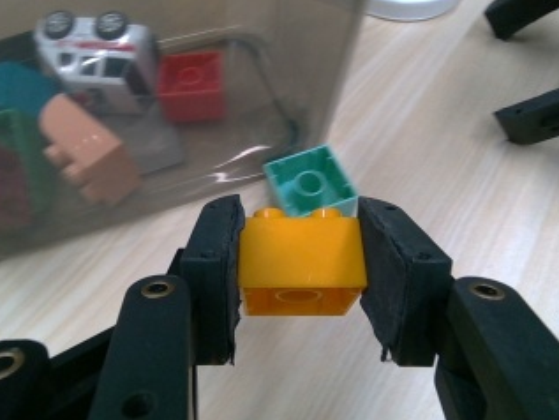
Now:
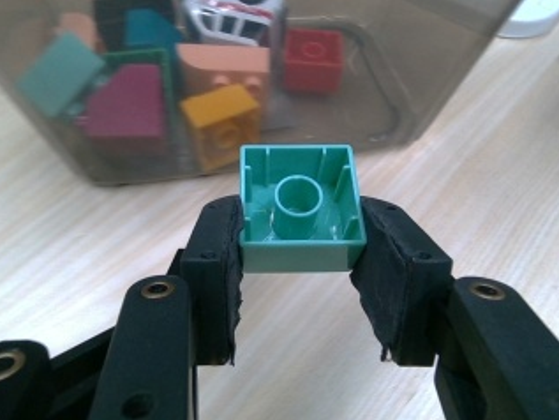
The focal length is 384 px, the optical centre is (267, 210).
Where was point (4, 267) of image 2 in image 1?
out of view
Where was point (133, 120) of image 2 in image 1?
out of view
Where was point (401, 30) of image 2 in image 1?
[228, 64]
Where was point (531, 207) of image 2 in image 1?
[441, 210]
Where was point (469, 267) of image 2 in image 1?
hidden
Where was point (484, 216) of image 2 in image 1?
hidden
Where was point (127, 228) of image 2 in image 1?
[7, 308]
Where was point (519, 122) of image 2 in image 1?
[426, 115]
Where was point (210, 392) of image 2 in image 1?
out of view
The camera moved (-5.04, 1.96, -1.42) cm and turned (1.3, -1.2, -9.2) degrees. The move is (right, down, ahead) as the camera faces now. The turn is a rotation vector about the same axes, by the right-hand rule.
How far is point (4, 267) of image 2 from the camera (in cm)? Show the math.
Match in image 1: out of view, so can't triangulate
Estimated depth ≈ 17.1 cm
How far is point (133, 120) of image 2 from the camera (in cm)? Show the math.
Match in image 1: out of view, so can't triangulate
Estimated depth ≈ 15.5 cm
